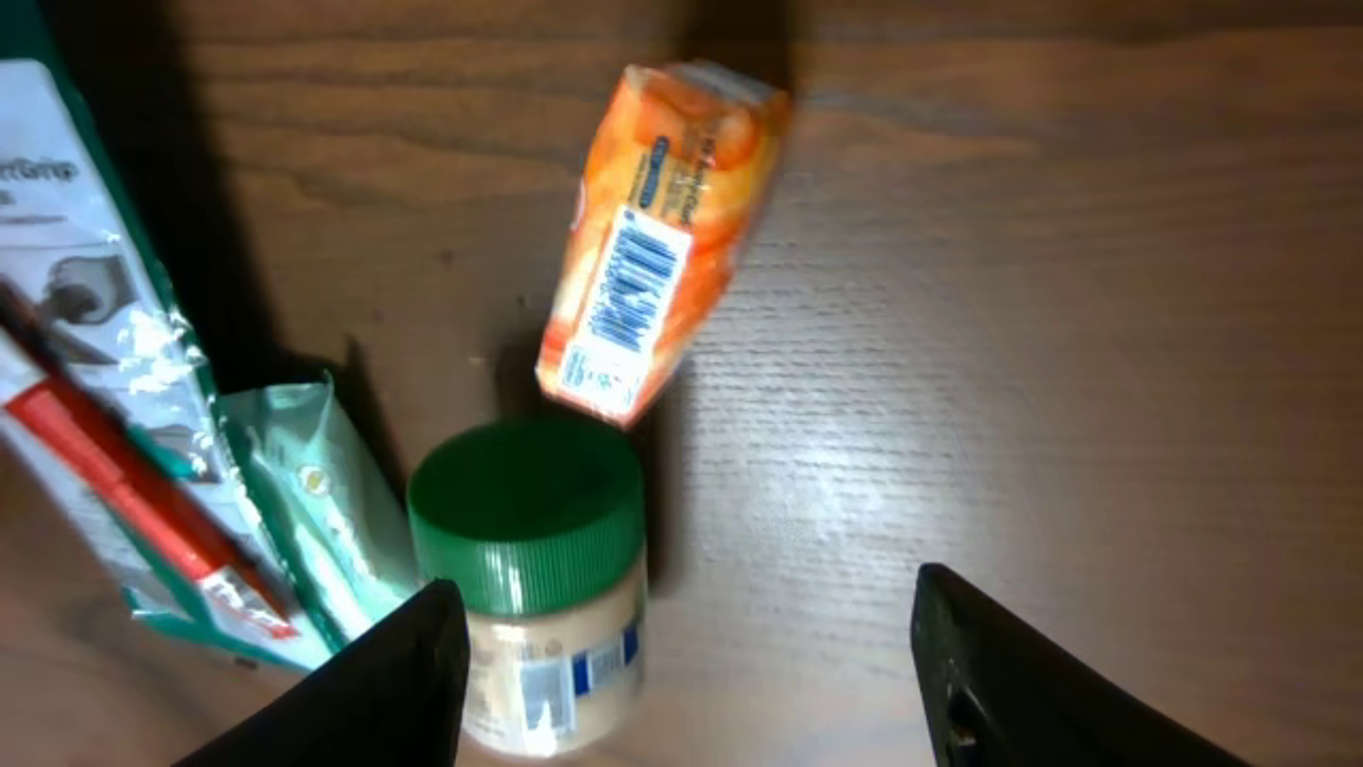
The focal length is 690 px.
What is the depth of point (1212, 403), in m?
0.170
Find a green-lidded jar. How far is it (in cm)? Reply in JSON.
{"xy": [527, 488], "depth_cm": 19.1}
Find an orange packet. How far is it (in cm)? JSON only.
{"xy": [693, 126], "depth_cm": 12.8}
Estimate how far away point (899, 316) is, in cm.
18.3
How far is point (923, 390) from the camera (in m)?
0.189
